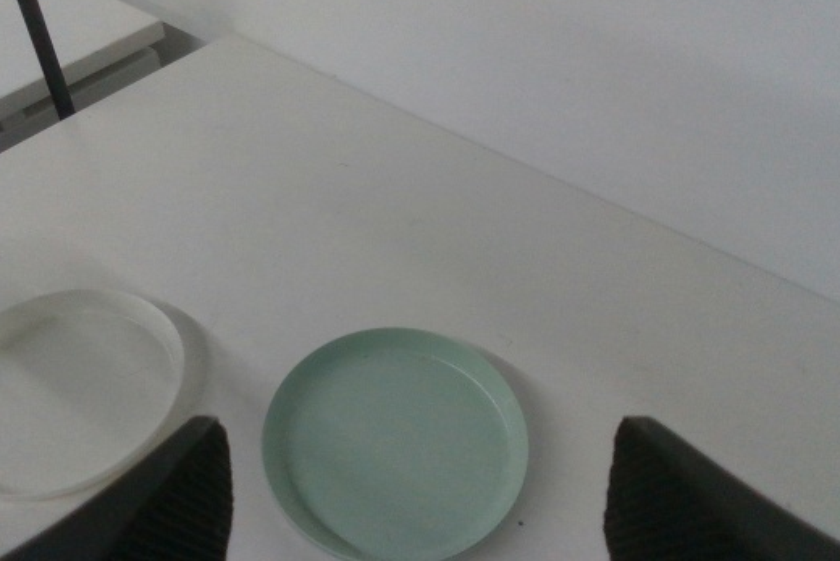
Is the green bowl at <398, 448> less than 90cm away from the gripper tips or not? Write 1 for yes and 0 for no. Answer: 1
